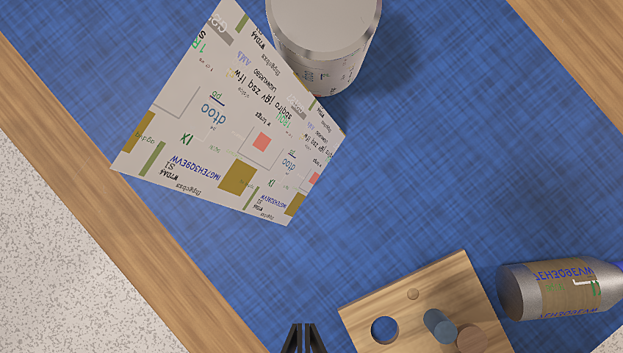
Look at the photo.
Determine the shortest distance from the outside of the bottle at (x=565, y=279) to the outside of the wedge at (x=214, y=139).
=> 17.3 cm
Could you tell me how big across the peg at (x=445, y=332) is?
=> 1.9 cm
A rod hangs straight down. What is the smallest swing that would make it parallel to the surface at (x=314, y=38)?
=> 90°
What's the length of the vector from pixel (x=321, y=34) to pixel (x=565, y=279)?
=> 26.5 cm
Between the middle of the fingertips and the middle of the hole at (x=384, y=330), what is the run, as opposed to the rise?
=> 10.2 cm
